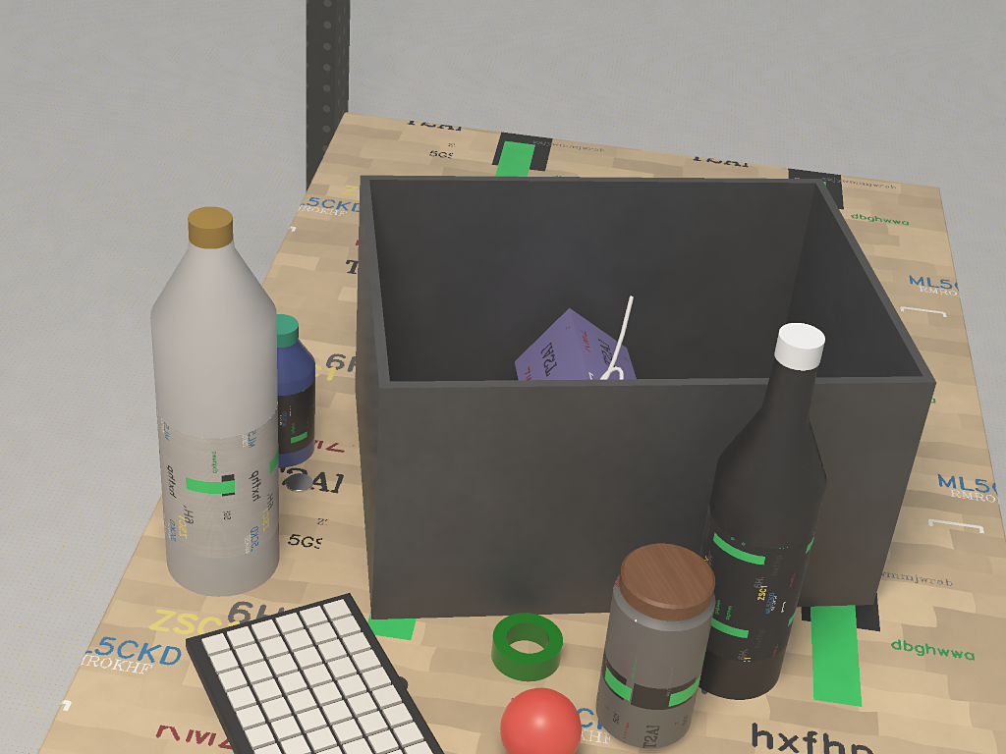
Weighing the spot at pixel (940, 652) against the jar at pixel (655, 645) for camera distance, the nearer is the jar at pixel (655, 645).
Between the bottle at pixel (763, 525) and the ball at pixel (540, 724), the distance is 202 millimeters.
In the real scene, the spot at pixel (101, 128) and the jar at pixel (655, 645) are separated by 2941 millimeters, point to point.
